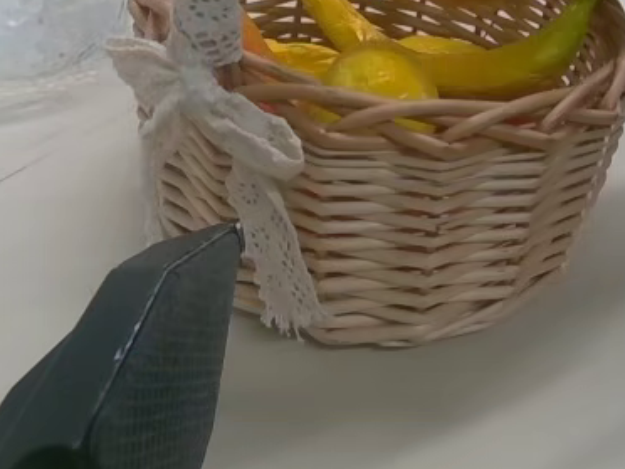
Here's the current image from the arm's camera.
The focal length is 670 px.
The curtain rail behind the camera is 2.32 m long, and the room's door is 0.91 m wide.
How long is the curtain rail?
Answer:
The curtain rail is 2.32 m long.
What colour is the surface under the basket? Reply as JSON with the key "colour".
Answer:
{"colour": "white"}
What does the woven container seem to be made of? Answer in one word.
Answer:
Wicker
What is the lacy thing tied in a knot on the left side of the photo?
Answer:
A lace ribbon bow
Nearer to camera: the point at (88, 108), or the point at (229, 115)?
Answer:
the point at (229, 115)
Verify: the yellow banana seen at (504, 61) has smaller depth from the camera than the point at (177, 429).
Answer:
no
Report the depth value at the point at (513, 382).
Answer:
around 24.6 cm
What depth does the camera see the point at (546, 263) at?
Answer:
around 24.4 cm
